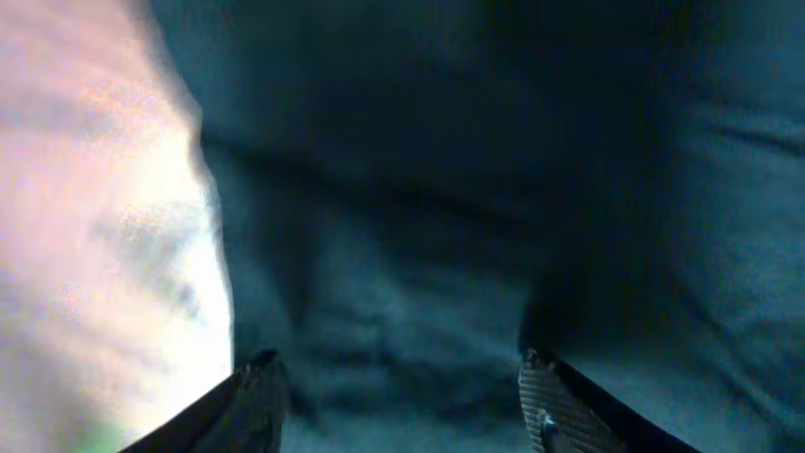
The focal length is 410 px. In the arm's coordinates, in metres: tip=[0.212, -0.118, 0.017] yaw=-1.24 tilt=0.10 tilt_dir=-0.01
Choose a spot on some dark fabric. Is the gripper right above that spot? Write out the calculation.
Dark fabric: pixel (491, 161)
Going straight down, the gripper lands at: (401, 332)
Offset right in the image ≈ 0.021 m
Offset up in the image ≈ 0.046 m
Image right, in the arm's axes = (cos(yaw), sin(yaw)) = (cos(-1.24), sin(-1.24)) = (0.325, -0.946)
Image up, in the arm's axes = (-sin(yaw), cos(yaw)) = (0.946, 0.325)
Move = offset right × image right + offset up × image up = 0.021 × (0.325, -0.946) + 0.046 × (0.946, 0.325) = (0.050, -0.005) m
New position = tip + move = (0.212, -0.118) + (0.050, -0.005) = (0.262, -0.123) m
Length of the move = √(0.050² + (-0.005)²) = 0.050 m
Lined up (within 0.02 m)? 0.050 ≥ 0.02, so no
